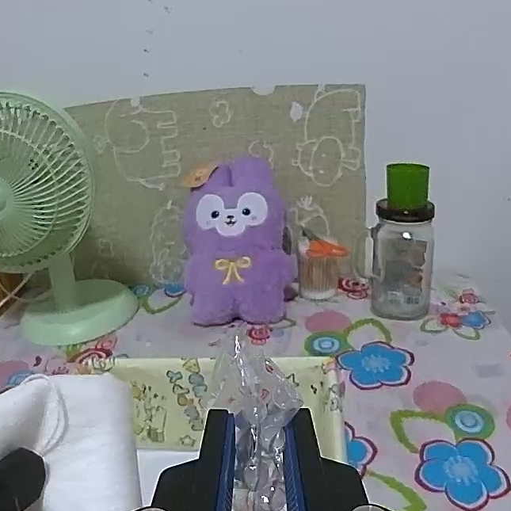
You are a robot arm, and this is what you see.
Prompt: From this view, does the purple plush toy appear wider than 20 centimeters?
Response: no

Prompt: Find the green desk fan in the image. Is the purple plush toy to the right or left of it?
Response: right

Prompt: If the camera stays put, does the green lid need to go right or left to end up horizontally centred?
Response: left

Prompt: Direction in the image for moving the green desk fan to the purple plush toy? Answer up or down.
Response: down

